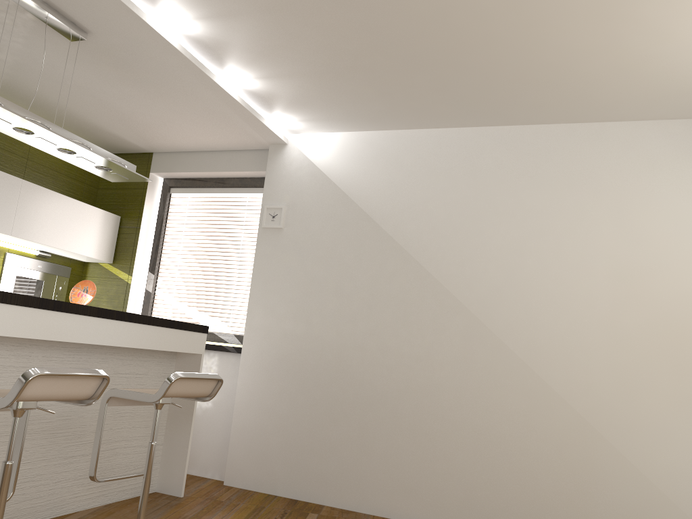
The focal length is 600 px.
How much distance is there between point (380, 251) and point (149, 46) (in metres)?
2.04

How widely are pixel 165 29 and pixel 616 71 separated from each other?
2.57 meters

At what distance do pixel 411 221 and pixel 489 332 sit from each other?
3.19 ft

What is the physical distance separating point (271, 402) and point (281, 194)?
5.27 feet

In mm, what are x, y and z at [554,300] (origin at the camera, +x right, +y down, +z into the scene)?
(1358, 266, 3903)

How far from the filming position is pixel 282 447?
4.35m

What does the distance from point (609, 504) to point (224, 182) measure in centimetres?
382

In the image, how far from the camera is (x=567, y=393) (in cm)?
377

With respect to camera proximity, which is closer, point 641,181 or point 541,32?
point 541,32

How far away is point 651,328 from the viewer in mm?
3677

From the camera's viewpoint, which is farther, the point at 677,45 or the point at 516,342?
the point at 516,342

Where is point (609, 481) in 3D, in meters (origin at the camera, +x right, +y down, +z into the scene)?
(1.58, 1.33, 3.59)

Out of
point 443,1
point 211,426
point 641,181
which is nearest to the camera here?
point 443,1

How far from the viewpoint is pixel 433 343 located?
412 cm

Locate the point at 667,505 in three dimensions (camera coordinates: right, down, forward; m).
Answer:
(1.86, 1.43, 3.47)

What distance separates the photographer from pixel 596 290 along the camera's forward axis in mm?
3827

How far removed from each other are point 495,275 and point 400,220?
0.80 m

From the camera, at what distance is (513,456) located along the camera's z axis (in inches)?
150

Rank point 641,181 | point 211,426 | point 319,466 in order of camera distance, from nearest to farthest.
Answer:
point 641,181
point 319,466
point 211,426

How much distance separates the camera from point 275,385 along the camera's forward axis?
4.46m

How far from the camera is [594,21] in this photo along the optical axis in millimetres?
2932

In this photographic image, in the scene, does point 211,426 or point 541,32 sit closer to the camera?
point 541,32

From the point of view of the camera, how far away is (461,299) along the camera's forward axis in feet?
13.5
